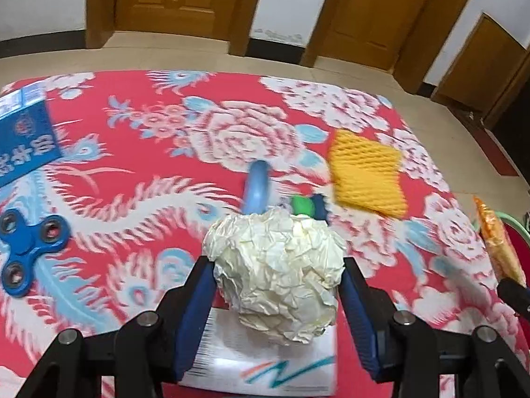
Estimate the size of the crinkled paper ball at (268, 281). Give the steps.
Physical size ≈ 5.1 cm
Endpoints: (261, 331), (280, 207)
Size in the image = √((280 - 261)² + (331 - 207)²) = 125 px
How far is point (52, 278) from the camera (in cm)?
14.3
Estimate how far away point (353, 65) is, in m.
1.978
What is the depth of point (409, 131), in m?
0.392
